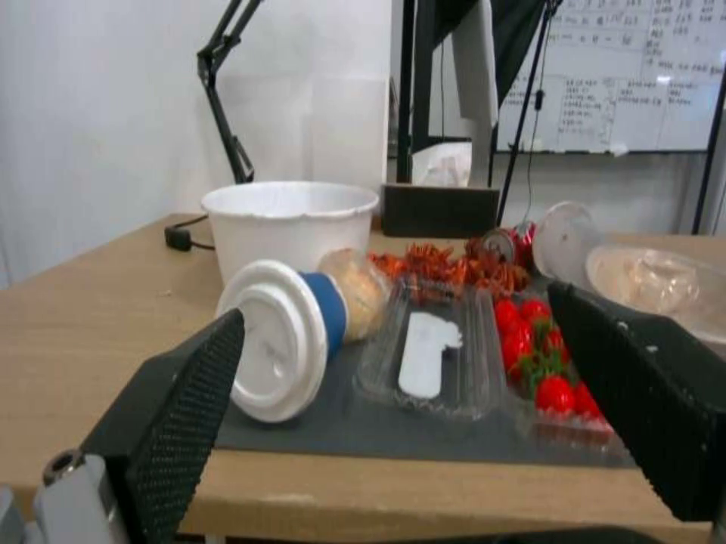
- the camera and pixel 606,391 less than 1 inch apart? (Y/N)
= N
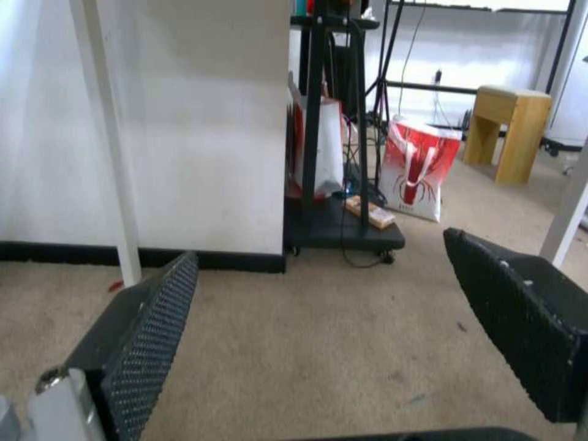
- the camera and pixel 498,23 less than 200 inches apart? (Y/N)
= Y
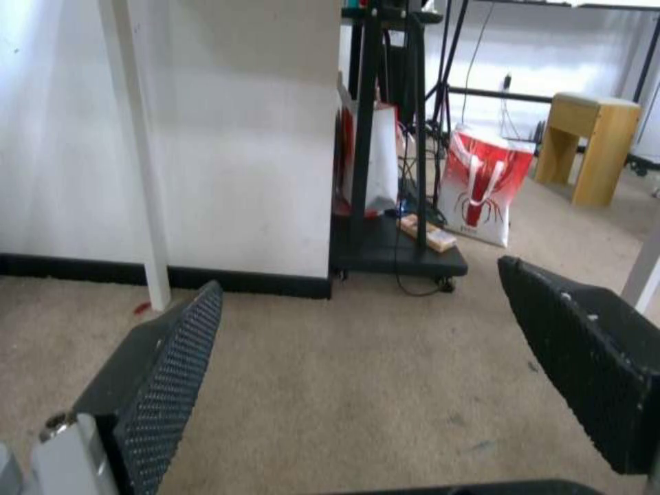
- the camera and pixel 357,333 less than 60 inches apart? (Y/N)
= Y
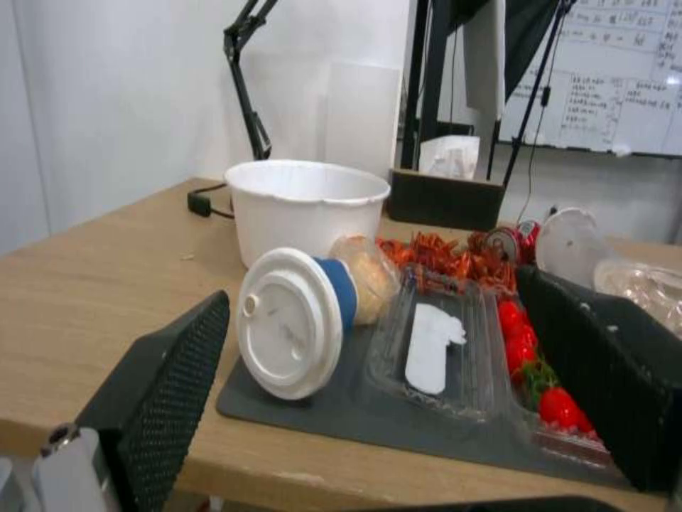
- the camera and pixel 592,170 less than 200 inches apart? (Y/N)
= Y
